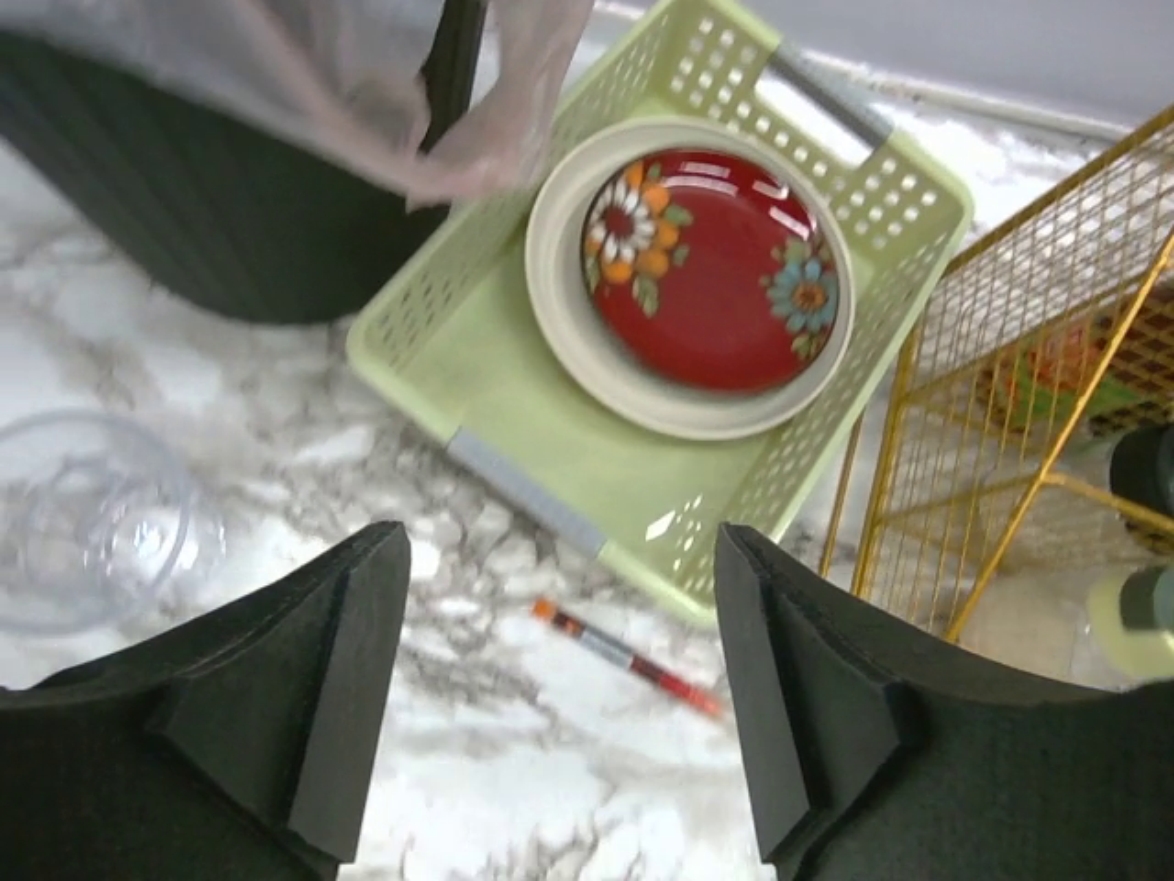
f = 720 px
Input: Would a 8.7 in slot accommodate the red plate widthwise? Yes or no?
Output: yes
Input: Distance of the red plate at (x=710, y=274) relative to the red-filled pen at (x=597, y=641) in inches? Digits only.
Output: 8.8
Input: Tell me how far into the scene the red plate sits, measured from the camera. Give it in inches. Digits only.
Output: 17.0
